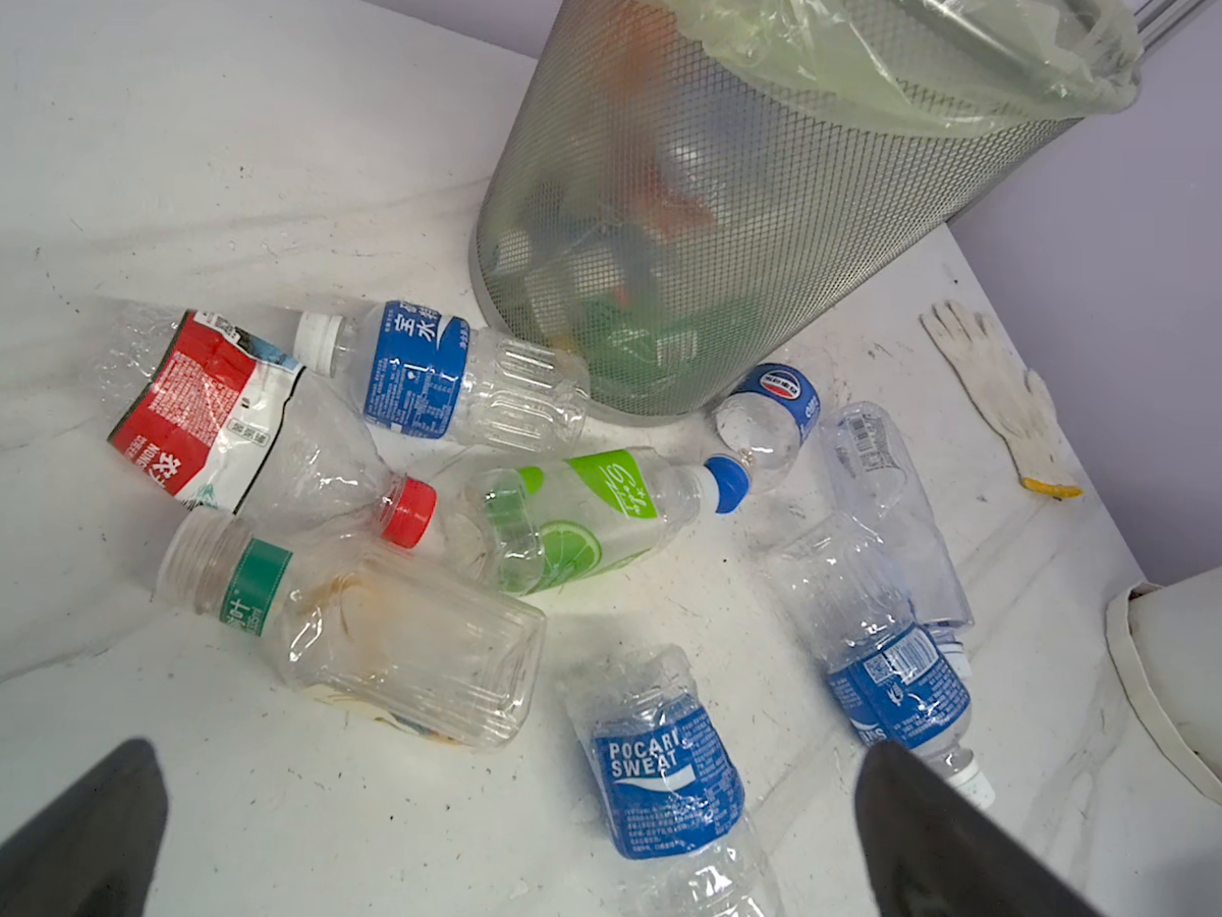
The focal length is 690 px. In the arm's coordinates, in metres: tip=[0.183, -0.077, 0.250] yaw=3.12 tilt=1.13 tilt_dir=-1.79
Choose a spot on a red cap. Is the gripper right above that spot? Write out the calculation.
Red cap: pixel (415, 504)
Where the gripper would land: (274, 881)
Gap right in the picture ≈ 0.036 m
Gap up in the picture ≈ 0.142 m
Picture right, in the arm's axes = (cos(yaw), sin(yaw)) = (cos(3.12), sin(3.12)) = (-1.000, 0.022)
Picture up, in the arm's axes = (-sin(yaw), cos(yaw)) = (-0.022, -1.000)
Move = gap right × picture right + gap up × picture up = 0.036 × (-1.000, 0.022) + 0.142 × (-0.022, -1.000) = (-0.039, -0.141) m
Goal = tip + move = (0.183, -0.077) + (-0.039, -0.141) = (0.144, -0.218) m
Length of the move = √((-0.039)² + (-0.141)²) = 0.146 m
Lined up (within 0.02 m)? 0.146 ≥ 0.02, so no
